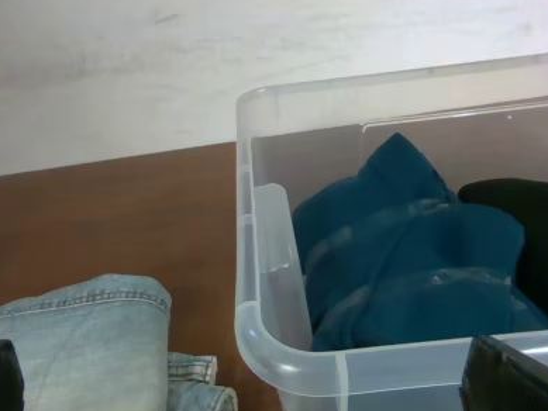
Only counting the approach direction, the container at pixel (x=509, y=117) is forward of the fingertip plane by 0.29 m.
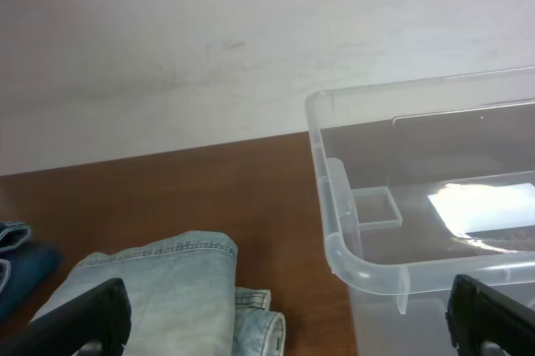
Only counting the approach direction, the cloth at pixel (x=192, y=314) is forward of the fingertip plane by 0.11 m.
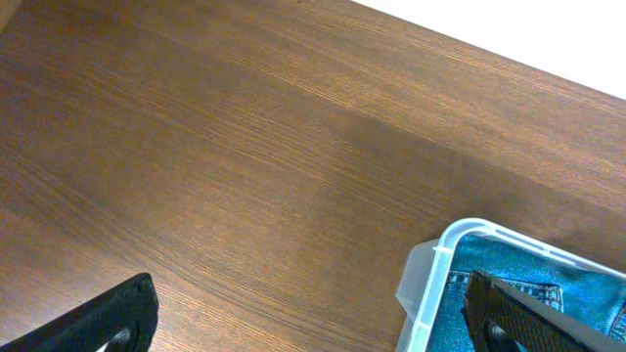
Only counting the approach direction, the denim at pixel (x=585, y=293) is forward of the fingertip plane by 0.09 m.
